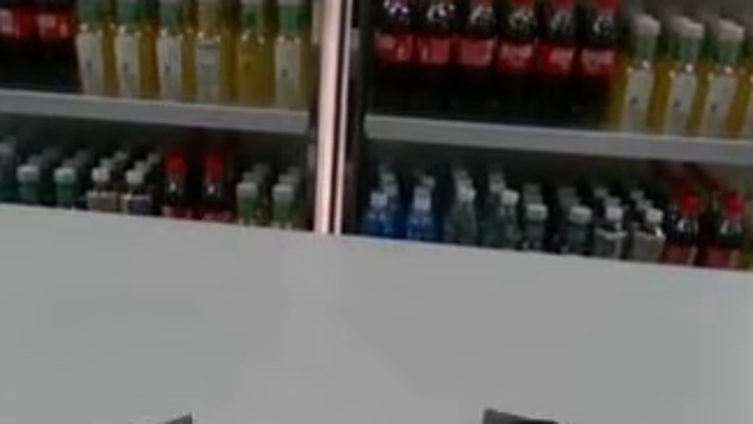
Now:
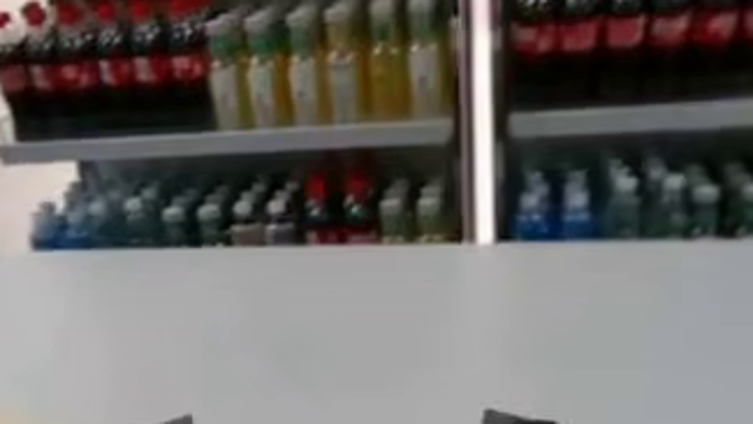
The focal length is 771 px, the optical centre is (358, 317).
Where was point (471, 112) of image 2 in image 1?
[326, 108]
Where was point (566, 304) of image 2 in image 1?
[325, 288]
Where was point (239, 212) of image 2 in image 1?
[97, 178]
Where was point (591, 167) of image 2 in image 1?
[440, 176]
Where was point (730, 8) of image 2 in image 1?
[569, 44]
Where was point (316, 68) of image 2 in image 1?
[184, 45]
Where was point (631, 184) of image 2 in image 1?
[471, 195]
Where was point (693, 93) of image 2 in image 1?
[532, 118]
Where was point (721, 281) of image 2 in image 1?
[463, 282]
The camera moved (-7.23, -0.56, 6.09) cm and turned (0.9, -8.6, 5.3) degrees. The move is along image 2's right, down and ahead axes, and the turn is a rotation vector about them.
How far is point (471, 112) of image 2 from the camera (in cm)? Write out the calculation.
In image 1: (326, 108)
Lens distortion: small
With the camera's turn undone = (326, 108) rotated by (-0.9, 8.6, -5.3) degrees = (423, 119)
Disparity in x = 423 − 471 = -48 px
Pixels from centre = 423 − 358 = 65 px
Depth = (focal length × move right − pixels from centre × move ahead) ÷ disparity = (771 × (-7.23) − 65 × 6.09) ÷ (-48) = (-5574.33 − 395.85) ÷ (-48) = -5970.18 ÷ (-48) = 124.4 cm
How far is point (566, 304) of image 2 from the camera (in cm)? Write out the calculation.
In image 1: (325, 288)
Lens distortion: small
With the camera's turn undone = (325, 288) rotated by (-0.9, 8.6, -5.3) degrees = (439, 298)
Disparity in x = 439 − 566 = -127 px
Pixels from centre = 439 − 358 = 81 px
Depth = (focal length × move right − pixels from centre × move ahead) ÷ disparity = (771 × (-7.23) − 81 × 6.09) ÷ (-127) = (-5574.33 − 493.29) ÷ (-127) = -6067.62 ÷ (-127) = 47.8 cm
